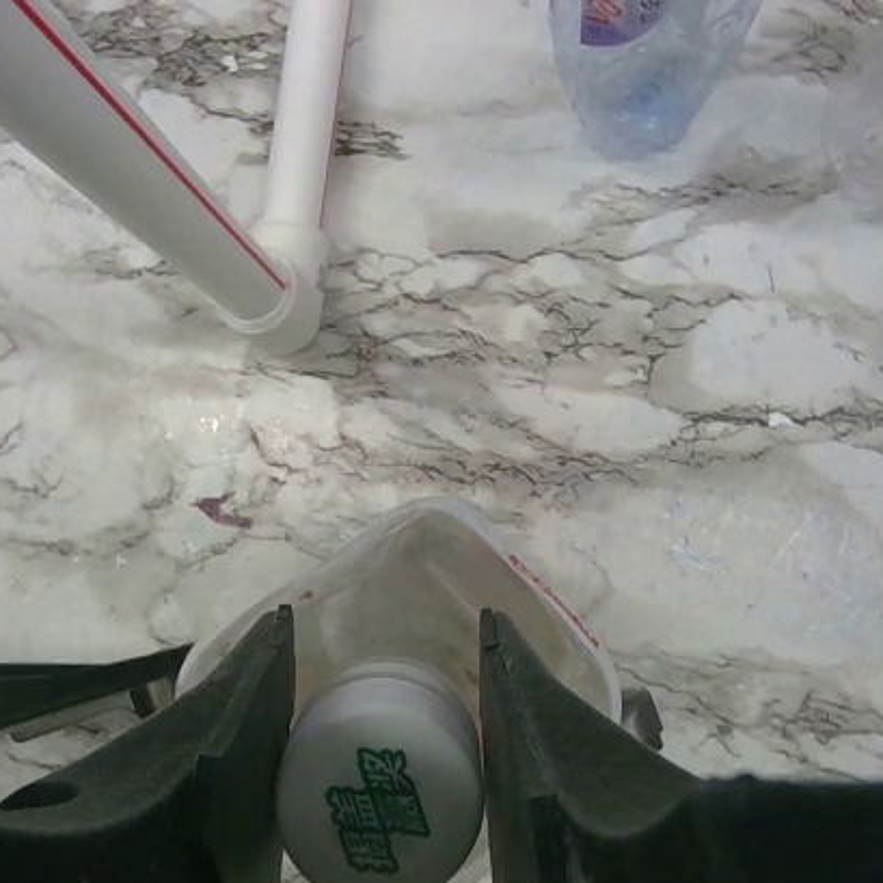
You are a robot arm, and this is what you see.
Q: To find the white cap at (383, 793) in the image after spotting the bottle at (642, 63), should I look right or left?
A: Left.
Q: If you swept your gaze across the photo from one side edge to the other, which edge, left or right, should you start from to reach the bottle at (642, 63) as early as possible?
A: Right.
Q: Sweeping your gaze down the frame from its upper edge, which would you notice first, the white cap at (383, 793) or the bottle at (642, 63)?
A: The bottle.
